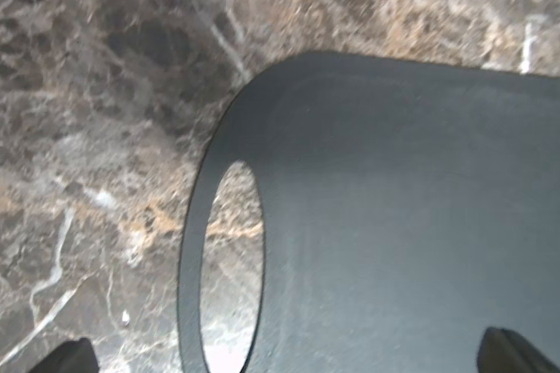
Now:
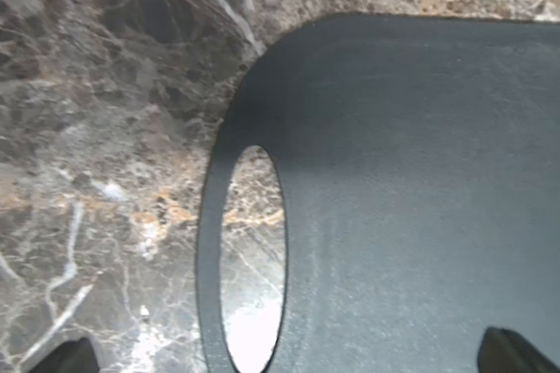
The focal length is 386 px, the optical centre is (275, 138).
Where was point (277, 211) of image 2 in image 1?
[256, 224]
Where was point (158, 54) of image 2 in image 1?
[155, 75]
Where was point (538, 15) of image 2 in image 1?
[484, 63]
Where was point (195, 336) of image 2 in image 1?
[173, 342]
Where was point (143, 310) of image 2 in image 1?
[125, 316]
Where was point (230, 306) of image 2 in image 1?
[208, 314]
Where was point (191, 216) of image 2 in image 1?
[177, 225]
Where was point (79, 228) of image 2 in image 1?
[68, 234]
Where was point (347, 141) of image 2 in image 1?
[322, 163]
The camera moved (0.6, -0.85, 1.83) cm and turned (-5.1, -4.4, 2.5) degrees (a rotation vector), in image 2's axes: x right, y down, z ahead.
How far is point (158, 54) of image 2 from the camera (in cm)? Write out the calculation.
In image 1: (155, 75)
Lens distortion: small, but non-square pixels can throw off triangulation
Depth by eye: about 16.8 cm
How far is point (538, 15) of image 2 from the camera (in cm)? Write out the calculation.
In image 1: (484, 63)
Lens distortion: small, but non-square pixels can throw off triangulation
Depth by eye: about 18.0 cm
